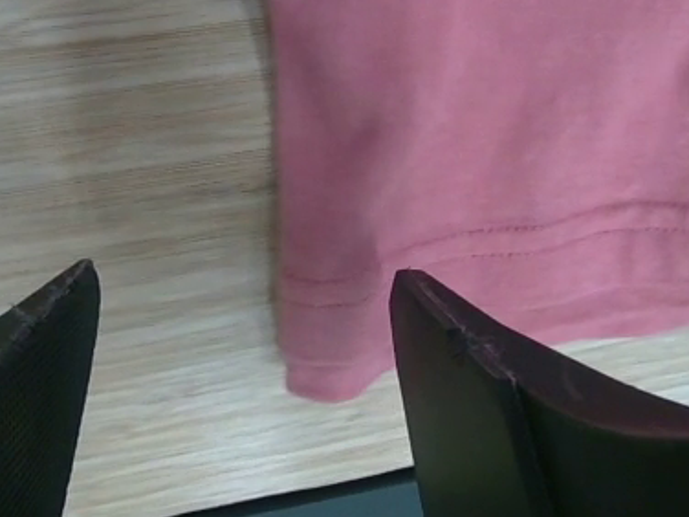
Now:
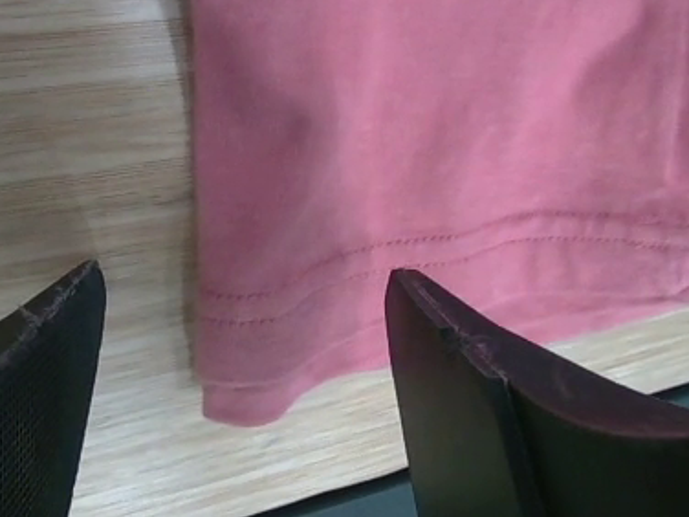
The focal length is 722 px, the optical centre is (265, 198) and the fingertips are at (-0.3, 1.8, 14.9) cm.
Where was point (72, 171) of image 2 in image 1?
[166, 161]
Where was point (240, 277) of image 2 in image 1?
[317, 264]
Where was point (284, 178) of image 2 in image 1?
[360, 170]
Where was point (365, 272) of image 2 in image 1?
[446, 259]
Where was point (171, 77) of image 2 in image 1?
[254, 73]
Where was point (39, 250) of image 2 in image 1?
[137, 232]
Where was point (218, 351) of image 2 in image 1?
[298, 331]
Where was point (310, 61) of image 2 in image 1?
[385, 56]
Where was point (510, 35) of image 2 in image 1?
[603, 22]
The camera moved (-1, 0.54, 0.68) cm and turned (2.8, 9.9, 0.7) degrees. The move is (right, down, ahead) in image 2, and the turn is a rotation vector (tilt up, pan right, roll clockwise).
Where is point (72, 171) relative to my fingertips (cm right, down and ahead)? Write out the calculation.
In image 1: (166, 161)
Lens distortion: small
Corrected for the turn = (166, 161) rotated by (-2.8, -9.9, -0.7) degrees = (34, 198)
Parallax in x = 34 - 72 = -38 px
Pixels from centre = 34 - 265 = -231 px
Depth = (focal length * move right - pixels from centre * move ahead) / parallax = (722 * (-1) - (-231) * 0.68) / (-38) = (-722 - (-157.08)) / (-38) = -564.92 / (-38) = 14.9 cm
Right of the camera = (x - centre x) * depth / focal length = (72 - 265) * 14.9 / 722 = -4.0 cm
Down from the camera = (y - centre y) * depth / focal length = (171 - 198) * 14.9 / 722 = -0.6 cm
Offset = (right, down, depth) - fingertips = (-4.0, -0.6, 14.9) - (-0.3, 1.8, 14.9) = (-3.7, -2.4, 0.0) cm
Would closing now pinch that exact spot? no
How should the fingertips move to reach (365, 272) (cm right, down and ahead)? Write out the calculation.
In image 1: (446, 259)
Lens distortion: small
Corrected for the turn = (446, 259) rotated by (-2.8, -9.9, -0.7) degrees = (319, 291)
Parallax in x = 319 - 365 = -46 px
Pixels from centre = 319 - 265 = 54 px
Depth = (focal length * move right - pixels from centre * move ahead) / parallax = (722 * (-1) - 54 * 0.68) / (-46) = (-722 - 36.72) / (-46) = -758.72 / (-46) = 16.5 cm
Right of the camera = (x - centre x) * depth / focal length = (365 - 265) * 16.5 / 722 = 2.3 cm
Down from the camera = (y - centre y) * depth / focal length = (272 - 198) * 16.5 / 722 = 1.7 cm
Offset = (right, down, depth) - fingertips = (2.3, 1.7, 16.5) - (-0.3, 1.8, 14.9) = (2.6, -0.1, 1.6) cm
Would closing now pinch that exact spot? maybe
